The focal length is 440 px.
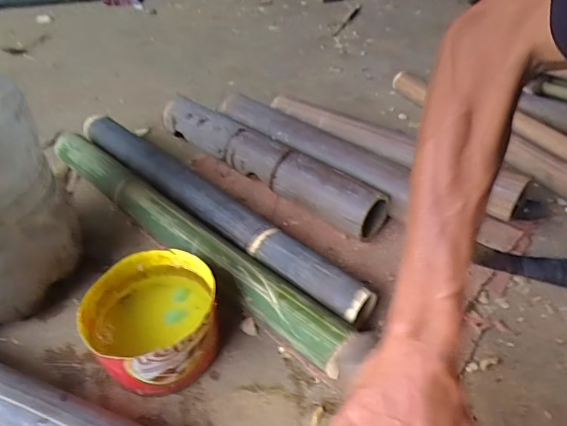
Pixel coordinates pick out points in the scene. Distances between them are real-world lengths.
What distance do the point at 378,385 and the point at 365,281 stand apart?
0.326 metres

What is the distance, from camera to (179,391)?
0.537 m

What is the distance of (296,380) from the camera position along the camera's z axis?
0.549m

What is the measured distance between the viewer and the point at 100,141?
0.849 meters

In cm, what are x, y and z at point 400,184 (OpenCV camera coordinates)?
(18.5, -4.5, 69.9)

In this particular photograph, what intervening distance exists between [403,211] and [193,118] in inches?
17.44

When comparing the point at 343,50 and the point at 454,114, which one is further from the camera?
the point at 343,50

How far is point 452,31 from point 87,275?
58.5cm

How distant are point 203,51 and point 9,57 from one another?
54.9 centimetres

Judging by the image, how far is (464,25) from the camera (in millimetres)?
309

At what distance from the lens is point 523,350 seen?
57.0cm

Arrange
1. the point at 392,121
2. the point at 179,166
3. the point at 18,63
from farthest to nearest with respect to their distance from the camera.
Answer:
the point at 18,63, the point at 392,121, the point at 179,166

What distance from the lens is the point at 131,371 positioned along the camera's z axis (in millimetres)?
484

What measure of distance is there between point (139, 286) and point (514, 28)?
51.5cm

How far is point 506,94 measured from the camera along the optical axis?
289mm

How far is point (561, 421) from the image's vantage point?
0.507m

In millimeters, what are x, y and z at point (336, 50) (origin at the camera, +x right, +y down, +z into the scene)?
(156, -476, 1294)

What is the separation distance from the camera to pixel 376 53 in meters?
1.263

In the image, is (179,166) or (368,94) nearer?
(179,166)

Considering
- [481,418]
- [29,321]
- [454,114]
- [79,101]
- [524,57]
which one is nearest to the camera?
[524,57]

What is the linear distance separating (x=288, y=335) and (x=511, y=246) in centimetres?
39.1

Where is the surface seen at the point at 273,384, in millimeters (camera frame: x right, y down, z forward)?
(-12, 211, 543)
